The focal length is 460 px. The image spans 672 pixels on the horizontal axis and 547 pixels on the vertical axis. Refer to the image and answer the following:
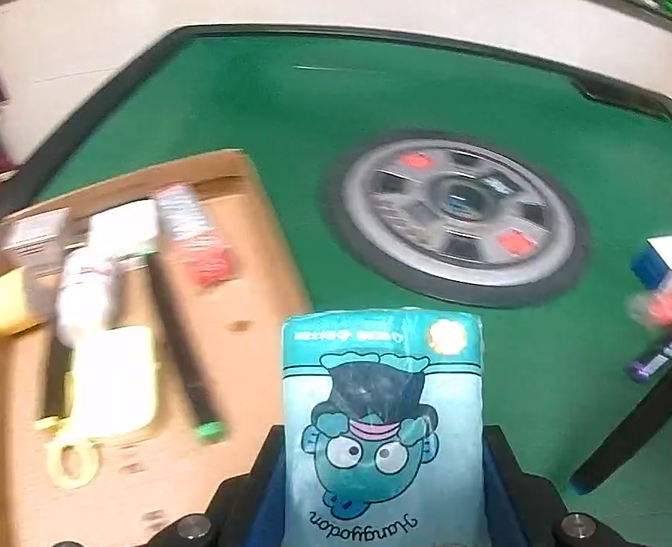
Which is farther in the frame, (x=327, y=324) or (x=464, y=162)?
(x=464, y=162)

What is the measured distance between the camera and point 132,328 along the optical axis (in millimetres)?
243

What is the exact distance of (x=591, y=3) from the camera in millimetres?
1045

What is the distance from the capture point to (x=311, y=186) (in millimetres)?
380

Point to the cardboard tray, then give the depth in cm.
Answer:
[237,382], 25.0 cm

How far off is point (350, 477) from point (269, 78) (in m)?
0.533

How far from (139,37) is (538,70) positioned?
4.084 ft

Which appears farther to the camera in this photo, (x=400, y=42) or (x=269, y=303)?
(x=400, y=42)

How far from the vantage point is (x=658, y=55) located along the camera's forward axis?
1.091 meters

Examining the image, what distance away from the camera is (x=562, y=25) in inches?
44.09

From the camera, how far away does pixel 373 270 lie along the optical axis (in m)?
0.317

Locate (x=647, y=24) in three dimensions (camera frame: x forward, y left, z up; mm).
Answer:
(1032, -918, 805)

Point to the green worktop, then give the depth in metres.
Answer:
(254, 110), 0.475 metres

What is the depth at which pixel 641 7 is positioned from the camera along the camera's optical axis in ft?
3.271

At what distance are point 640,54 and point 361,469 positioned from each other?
1.571 meters

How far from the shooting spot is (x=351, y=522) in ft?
0.307

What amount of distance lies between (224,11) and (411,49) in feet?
2.889

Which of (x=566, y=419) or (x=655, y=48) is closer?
(x=566, y=419)

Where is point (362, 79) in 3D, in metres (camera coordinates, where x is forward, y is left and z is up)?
(0.541, -0.028, 0.243)
